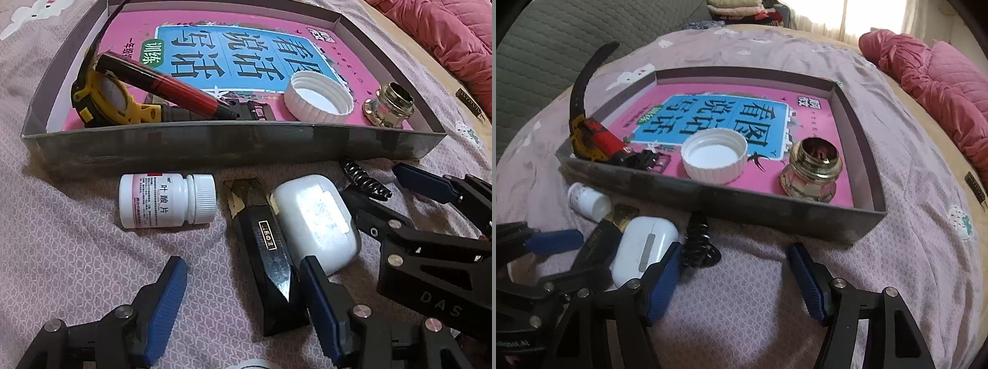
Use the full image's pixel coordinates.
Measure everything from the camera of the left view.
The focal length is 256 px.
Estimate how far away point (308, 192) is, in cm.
13.9
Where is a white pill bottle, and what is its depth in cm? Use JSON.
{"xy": [164, 200], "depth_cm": 11.1}
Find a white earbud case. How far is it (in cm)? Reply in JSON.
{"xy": [313, 221], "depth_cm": 13.1}
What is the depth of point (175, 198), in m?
0.113
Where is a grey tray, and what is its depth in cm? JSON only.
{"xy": [231, 148], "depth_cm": 12.9}
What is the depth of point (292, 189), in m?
0.141
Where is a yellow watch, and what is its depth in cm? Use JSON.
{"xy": [104, 102], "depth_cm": 10.4}
